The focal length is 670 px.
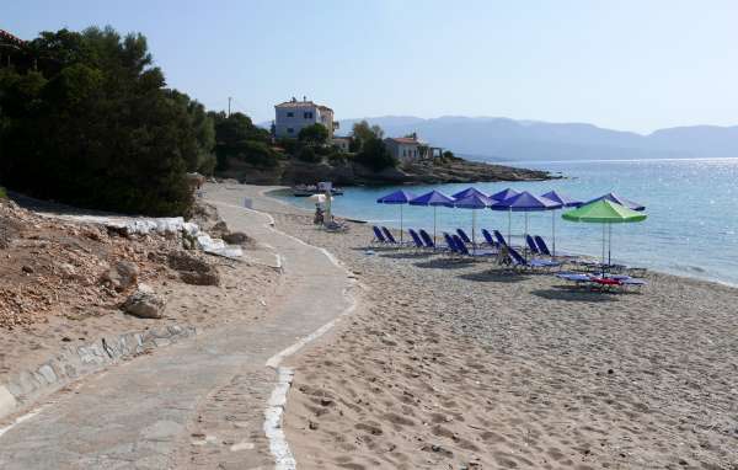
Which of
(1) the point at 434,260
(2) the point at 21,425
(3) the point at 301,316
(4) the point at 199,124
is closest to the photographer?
(2) the point at 21,425

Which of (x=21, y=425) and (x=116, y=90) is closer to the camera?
(x=21, y=425)

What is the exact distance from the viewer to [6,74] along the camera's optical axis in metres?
20.0

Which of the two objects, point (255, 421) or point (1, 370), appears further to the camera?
point (1, 370)

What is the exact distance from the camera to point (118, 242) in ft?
38.1

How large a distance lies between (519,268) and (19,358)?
49.8 feet

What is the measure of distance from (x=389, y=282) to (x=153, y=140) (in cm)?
716

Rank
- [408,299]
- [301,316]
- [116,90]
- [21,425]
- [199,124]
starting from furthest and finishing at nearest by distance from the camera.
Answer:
[199,124] > [116,90] > [408,299] > [301,316] > [21,425]

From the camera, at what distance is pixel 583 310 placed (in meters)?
13.7

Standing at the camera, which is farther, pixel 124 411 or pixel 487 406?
pixel 487 406

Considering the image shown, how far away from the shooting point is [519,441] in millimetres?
6199

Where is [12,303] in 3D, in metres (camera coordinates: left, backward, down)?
(4.17, -7.85, 0.80)

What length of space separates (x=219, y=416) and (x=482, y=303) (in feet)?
30.8

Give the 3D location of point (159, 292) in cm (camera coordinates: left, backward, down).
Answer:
(323, -1032, 88)

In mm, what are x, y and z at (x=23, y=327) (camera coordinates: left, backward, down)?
(3851, -7477, 1036)

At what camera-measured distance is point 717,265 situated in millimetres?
26891

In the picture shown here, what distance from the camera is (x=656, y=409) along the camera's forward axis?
25.0ft

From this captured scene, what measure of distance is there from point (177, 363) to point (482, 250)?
56.9ft

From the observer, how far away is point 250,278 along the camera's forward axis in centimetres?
1348

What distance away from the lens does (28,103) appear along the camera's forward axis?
1817cm

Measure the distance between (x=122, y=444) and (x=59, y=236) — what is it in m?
6.58

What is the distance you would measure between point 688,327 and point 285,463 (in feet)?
33.8

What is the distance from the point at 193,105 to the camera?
6103 cm
